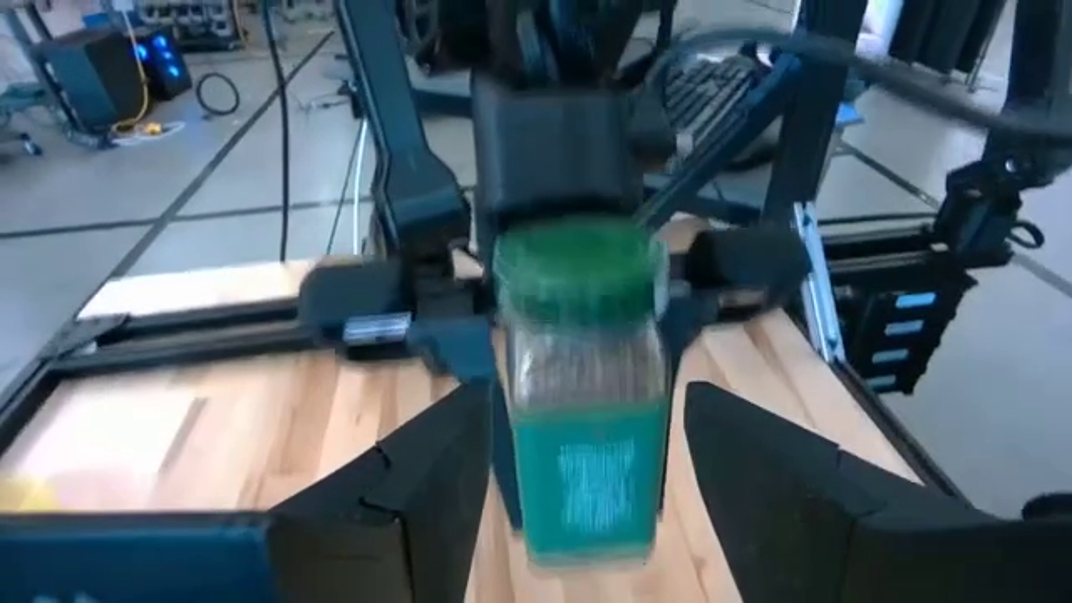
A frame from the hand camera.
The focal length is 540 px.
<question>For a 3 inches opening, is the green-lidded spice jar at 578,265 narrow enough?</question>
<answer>yes</answer>
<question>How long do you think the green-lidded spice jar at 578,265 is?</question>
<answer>about 4.1 inches</answer>
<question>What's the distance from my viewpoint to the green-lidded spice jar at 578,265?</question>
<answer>about 5.3 inches</answer>
